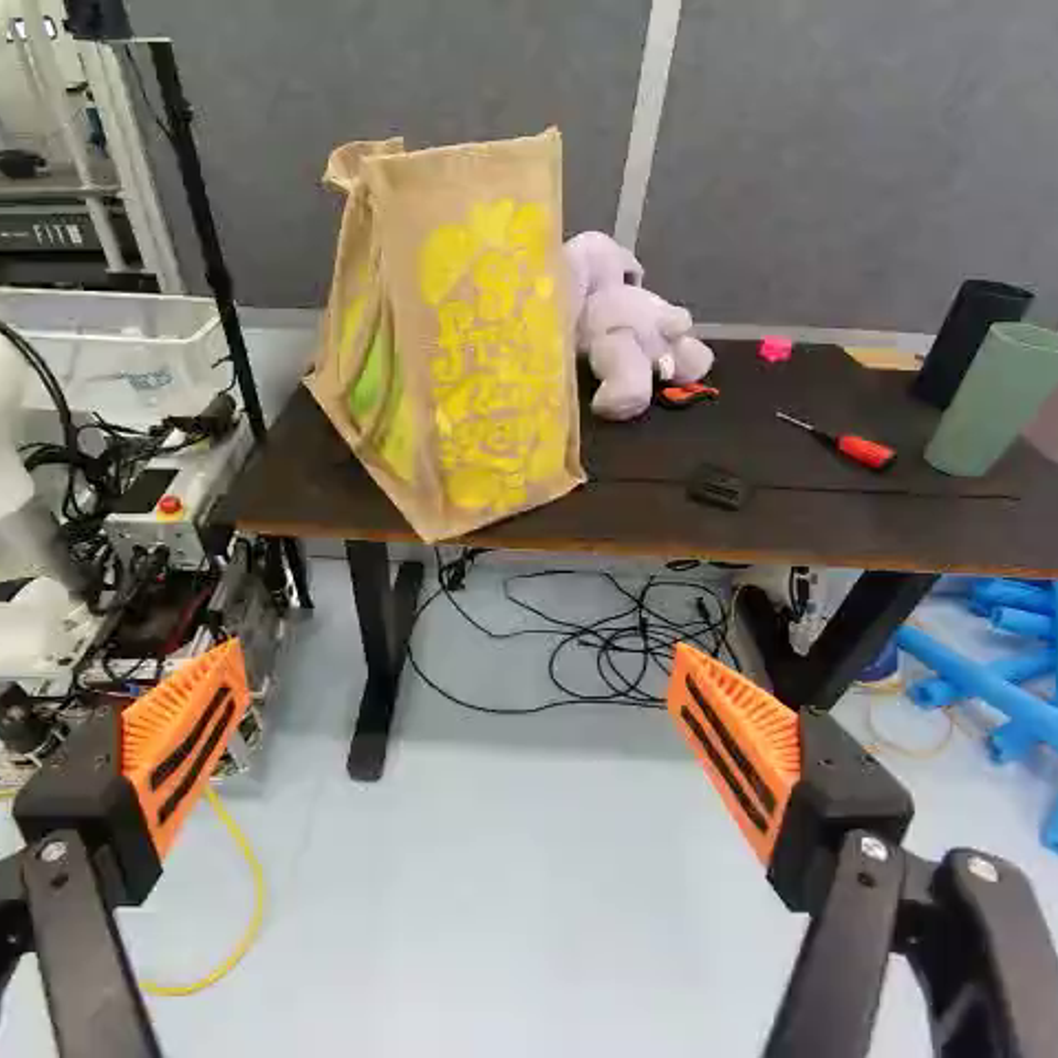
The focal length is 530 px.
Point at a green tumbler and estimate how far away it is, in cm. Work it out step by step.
Pixel: (1023, 362)
Edges: (964, 382), (1031, 419)
Size in pixels = sqrt((1031 - 964)^2 + (419 - 382)^2) = 77 px
True size ≈ 8.1 cm
Depth = focal length * true size / size in pixels = 530 * 8.1 / 77 = 55.8 cm
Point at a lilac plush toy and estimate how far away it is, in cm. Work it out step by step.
Pixel: (638, 336)
Edges: (571, 238), (651, 380)
Size in pixels = sqrt((651 - 571)^2 + (380 - 238)^2) = 163 px
True size ≈ 23.9 cm
Depth = focal length * true size / size in pixels = 530 * 23.9 / 163 = 77.7 cm
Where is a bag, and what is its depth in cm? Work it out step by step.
Pixel: (441, 375)
Edges: (425, 150), (452, 535)
Size in pixels = sqrt((452 - 425)^2 + (535 - 150)^2) = 386 px
True size ≈ 31.6 cm
Depth = focal length * true size / size in pixels = 530 * 31.6 / 386 = 43.4 cm
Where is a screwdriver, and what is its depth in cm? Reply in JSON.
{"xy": [851, 446], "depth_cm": 66.4}
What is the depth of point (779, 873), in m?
0.119
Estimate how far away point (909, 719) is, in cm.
108.5
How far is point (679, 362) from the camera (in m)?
0.749
